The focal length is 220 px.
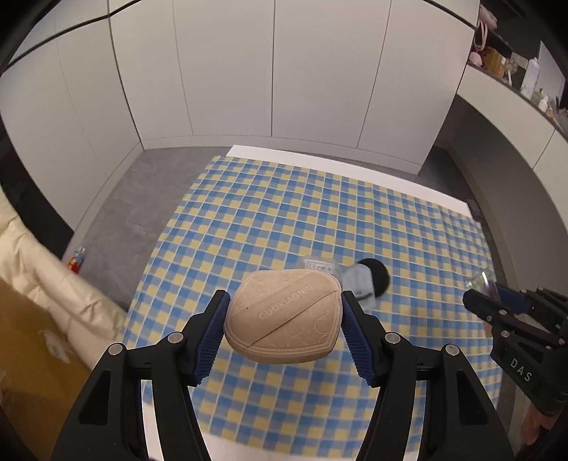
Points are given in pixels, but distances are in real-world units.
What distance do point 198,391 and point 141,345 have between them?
0.292 feet

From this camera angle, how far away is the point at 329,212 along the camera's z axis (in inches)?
12.80

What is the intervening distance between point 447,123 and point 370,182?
5.537 ft

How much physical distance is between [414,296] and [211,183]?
1.190ft

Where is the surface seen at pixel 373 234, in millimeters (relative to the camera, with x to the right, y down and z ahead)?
(136, -8, 306)

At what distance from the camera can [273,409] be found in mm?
179

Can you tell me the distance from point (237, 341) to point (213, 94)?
1164 millimetres

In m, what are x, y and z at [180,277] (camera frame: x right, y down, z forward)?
(-0.131, 0.048, 0.256)

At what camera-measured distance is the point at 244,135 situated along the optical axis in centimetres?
110.3

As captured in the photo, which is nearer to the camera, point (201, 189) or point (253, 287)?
point (253, 287)

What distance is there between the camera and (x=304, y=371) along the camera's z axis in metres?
0.204

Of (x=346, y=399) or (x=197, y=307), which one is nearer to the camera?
(x=346, y=399)

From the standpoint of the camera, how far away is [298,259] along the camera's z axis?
10.77 inches

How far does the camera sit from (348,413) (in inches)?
6.88

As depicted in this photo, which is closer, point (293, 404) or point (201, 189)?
point (293, 404)

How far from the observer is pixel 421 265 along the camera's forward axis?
28.0 cm

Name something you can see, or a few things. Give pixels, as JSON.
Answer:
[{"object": "cream sofa", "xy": [42, 283]}]

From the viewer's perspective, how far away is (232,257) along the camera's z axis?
0.277 metres
